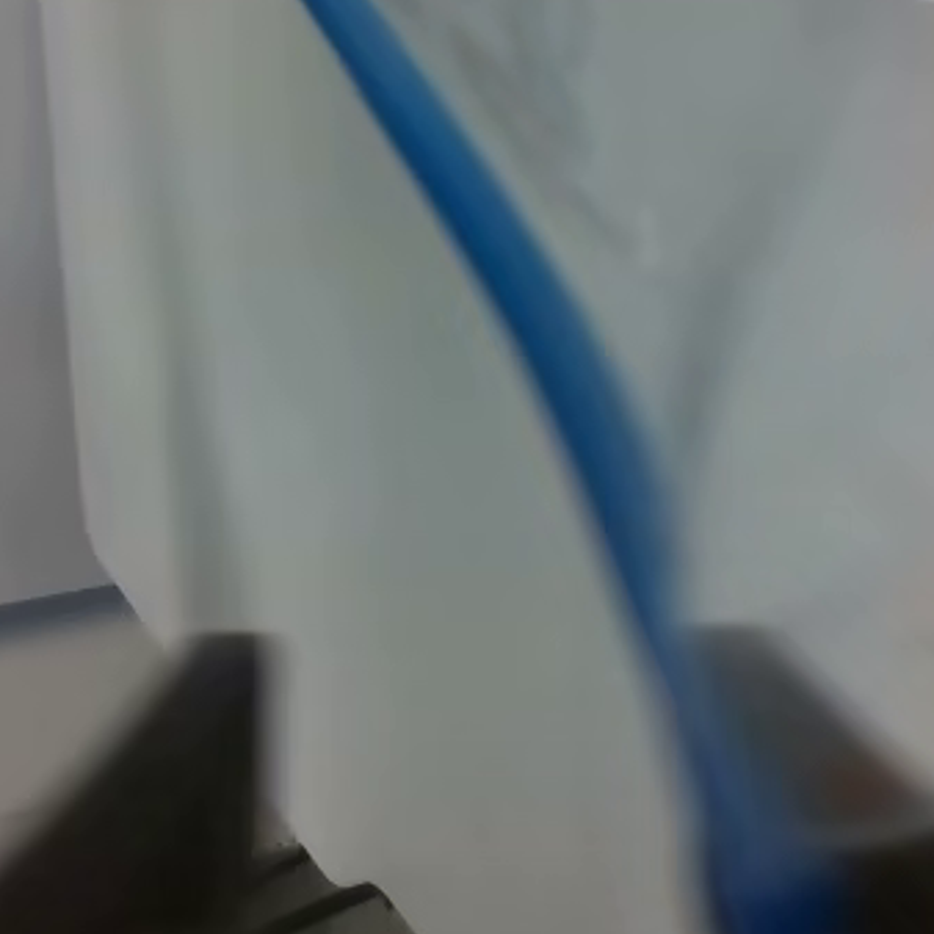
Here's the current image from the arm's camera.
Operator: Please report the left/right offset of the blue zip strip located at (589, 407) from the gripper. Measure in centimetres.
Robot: Right by 3.8 centimetres
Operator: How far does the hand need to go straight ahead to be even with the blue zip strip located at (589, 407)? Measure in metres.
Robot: 0.224 metres
